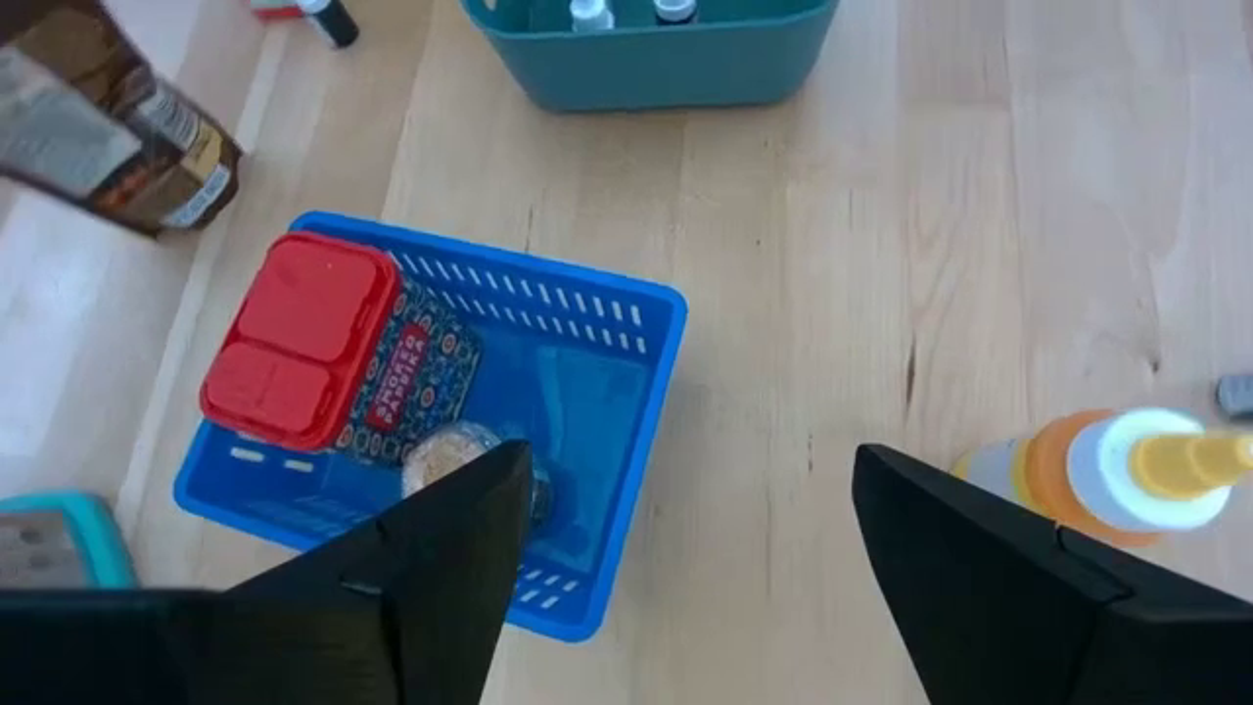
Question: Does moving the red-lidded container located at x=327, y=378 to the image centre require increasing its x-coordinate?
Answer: yes

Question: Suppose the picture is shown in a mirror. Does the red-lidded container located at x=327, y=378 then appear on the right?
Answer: yes

